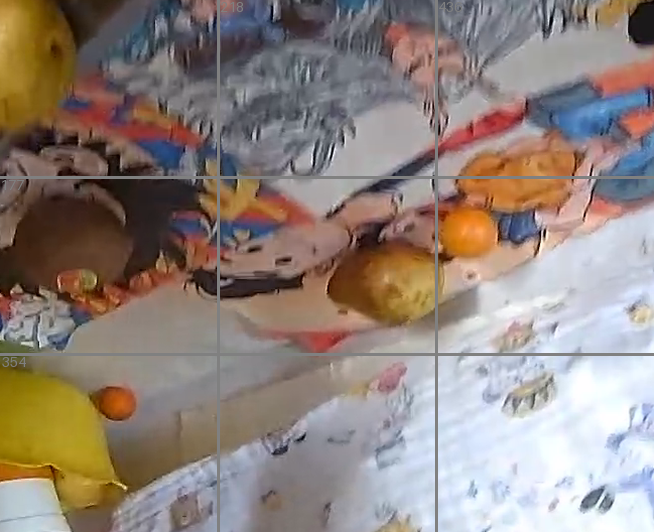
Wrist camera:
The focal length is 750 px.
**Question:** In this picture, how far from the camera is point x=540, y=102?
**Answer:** 0.369m.

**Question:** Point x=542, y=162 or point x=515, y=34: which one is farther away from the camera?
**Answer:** Point x=542, y=162.

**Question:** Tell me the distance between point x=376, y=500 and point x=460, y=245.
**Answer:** 0.171m.

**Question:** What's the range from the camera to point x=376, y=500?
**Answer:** 0.466m.

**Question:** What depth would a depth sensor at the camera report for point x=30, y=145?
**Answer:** 0.359m.

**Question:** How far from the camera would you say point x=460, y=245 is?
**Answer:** 0.448m.

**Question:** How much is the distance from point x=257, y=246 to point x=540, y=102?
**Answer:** 0.197m.

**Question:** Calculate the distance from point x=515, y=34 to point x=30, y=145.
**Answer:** 0.243m.

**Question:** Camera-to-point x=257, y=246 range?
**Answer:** 0.471m.

